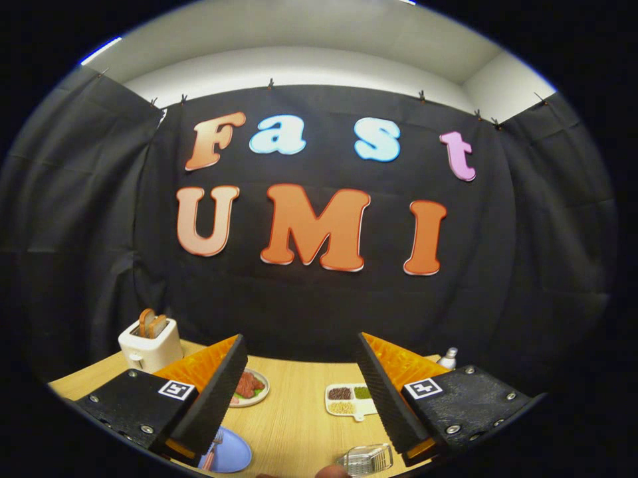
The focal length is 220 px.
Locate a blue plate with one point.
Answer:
[231, 453]

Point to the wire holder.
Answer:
(367, 459)

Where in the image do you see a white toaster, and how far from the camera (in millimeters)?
(150, 344), 330 millimeters

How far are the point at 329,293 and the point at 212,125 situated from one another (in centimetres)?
91.2

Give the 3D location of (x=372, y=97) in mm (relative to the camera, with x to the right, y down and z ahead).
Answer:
(248, -710, 740)

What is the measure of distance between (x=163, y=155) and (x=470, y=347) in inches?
67.95

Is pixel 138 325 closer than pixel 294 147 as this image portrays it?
Yes

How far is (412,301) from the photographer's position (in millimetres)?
698

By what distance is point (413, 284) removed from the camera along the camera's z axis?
699 millimetres

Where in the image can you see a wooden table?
[298, 411]

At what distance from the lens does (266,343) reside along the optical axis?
0.713m

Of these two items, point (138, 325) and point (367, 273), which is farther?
point (367, 273)

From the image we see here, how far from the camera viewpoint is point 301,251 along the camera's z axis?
27.83 inches

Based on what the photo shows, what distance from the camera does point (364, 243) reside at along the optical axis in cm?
70.4

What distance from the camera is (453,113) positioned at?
2.403 feet

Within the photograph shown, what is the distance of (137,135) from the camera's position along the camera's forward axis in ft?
2.173

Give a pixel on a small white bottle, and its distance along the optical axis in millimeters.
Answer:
(448, 358), 369 millimeters

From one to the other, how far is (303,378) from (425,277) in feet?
1.824

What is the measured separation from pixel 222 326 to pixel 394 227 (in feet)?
2.513

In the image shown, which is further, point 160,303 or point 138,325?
point 160,303

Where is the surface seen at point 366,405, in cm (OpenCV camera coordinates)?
(12.8, 46.1, 36.5)

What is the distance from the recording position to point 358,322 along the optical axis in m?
0.700

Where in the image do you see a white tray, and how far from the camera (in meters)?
(347, 400), 0.391 meters
